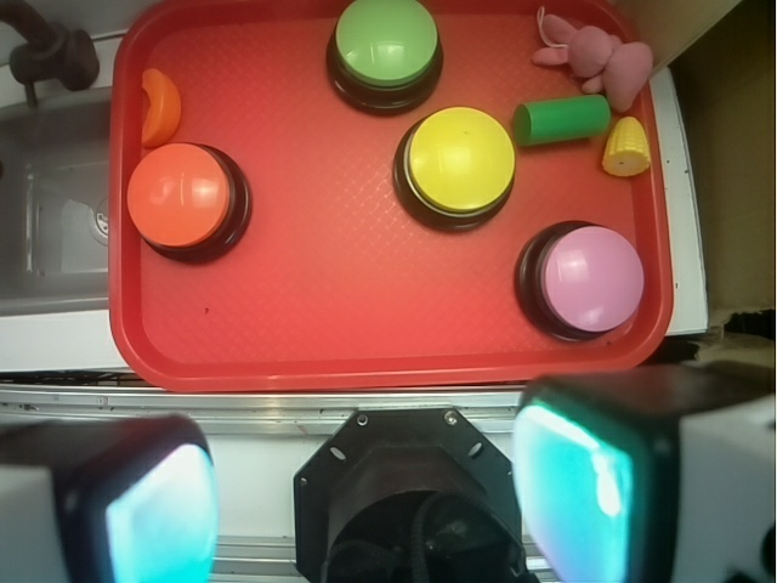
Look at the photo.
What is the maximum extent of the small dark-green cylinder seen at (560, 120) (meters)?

It measures roughly 0.070 m.

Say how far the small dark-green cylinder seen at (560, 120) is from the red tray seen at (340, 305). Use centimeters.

They're about 20.7 cm apart.

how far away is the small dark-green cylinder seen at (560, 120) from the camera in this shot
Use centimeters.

27.6 cm or so.

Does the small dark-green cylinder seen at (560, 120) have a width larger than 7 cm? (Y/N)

N

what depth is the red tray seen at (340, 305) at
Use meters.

Close to 0.304 m.

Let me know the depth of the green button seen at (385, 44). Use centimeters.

The depth is 27.5 cm.

